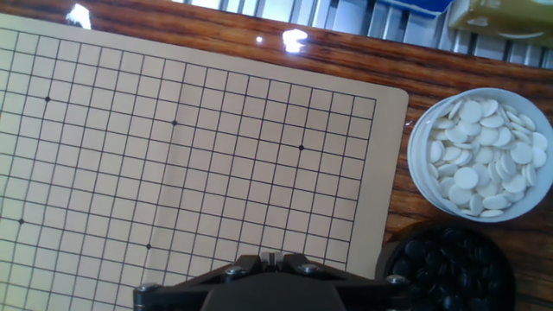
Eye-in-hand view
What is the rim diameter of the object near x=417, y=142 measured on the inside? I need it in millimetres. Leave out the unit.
123
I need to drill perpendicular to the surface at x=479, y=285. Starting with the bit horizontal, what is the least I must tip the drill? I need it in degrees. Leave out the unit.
79
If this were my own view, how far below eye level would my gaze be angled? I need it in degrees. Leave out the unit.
88
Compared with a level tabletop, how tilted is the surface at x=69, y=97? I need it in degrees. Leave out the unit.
0
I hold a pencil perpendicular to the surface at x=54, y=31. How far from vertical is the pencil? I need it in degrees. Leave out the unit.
0
